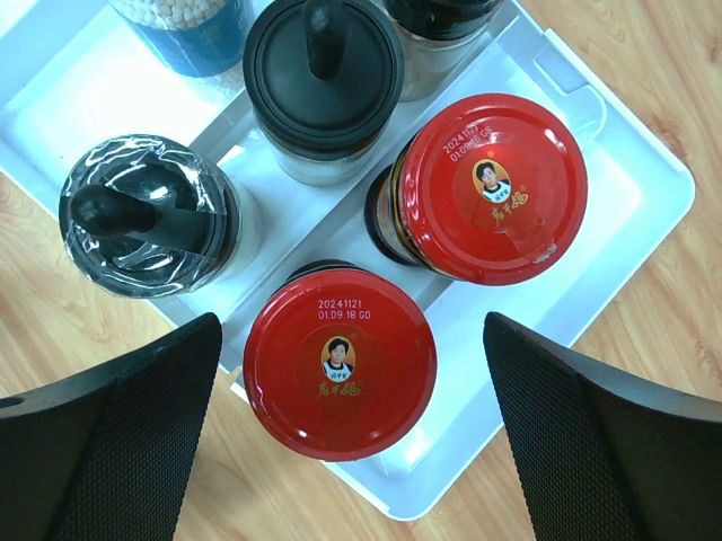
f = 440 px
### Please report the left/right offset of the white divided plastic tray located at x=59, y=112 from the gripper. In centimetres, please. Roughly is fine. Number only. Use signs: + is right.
-18

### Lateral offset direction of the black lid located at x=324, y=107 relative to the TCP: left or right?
left

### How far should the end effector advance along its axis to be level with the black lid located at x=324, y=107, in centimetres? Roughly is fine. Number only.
7

